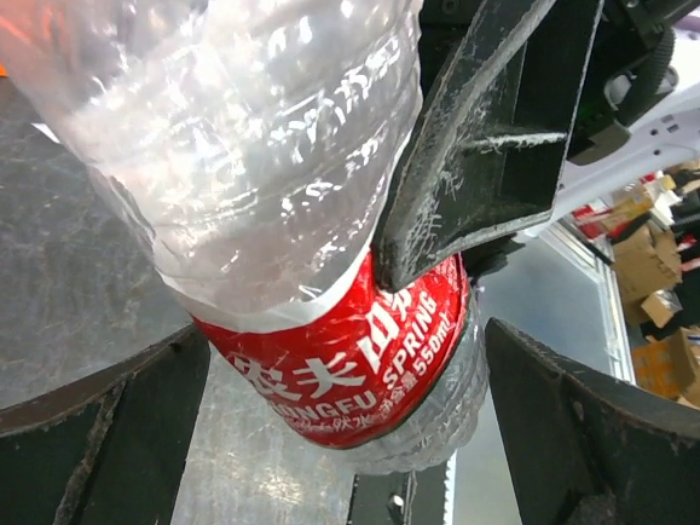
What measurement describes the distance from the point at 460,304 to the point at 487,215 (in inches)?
1.07

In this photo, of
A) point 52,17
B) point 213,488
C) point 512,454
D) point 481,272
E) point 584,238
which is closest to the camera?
point 52,17

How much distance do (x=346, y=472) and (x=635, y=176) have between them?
1.282ft

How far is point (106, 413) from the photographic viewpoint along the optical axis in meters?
0.087

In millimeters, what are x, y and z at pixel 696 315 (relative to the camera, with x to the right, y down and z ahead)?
(2163, 328, 2908)

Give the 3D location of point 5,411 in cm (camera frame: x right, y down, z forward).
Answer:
(-5.9, 2.5, 7.9)

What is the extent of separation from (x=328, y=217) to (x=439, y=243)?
0.036 metres

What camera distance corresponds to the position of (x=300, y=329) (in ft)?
0.252

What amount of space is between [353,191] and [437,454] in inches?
3.48

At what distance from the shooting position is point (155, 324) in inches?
15.37

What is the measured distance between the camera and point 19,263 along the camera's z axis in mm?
349

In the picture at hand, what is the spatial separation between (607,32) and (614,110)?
0.042 meters

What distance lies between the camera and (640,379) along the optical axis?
2359mm

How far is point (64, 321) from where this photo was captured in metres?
0.350

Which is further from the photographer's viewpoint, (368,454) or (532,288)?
(532,288)

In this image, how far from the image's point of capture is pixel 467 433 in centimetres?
13.3

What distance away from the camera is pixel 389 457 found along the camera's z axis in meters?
0.121

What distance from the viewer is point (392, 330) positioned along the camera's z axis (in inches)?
3.65

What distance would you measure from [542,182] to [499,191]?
0.012m

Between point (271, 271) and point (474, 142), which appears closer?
point (271, 271)

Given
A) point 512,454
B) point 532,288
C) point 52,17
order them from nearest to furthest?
1. point 52,17
2. point 512,454
3. point 532,288

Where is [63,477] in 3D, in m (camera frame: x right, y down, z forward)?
(-0.045, 0.034, 0.074)

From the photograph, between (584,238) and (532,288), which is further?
(584,238)
